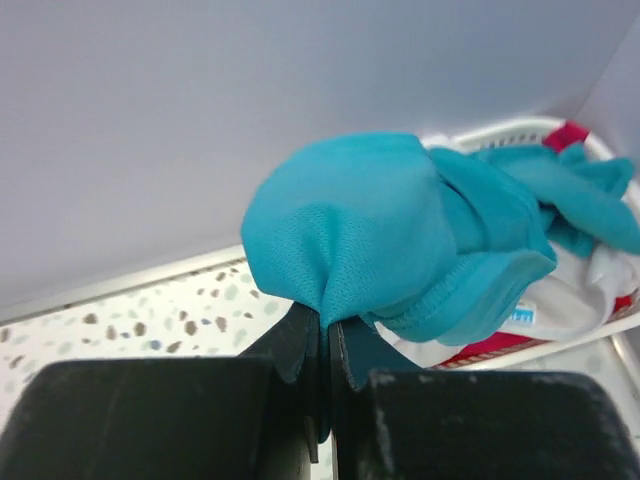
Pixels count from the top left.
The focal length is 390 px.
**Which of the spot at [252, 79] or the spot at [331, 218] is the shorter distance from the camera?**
Looks like the spot at [331, 218].

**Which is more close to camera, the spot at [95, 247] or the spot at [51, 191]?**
The spot at [51, 191], it seems.

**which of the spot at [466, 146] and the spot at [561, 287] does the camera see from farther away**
I think the spot at [466, 146].

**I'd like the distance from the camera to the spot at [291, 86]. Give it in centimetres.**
32.8 cm.

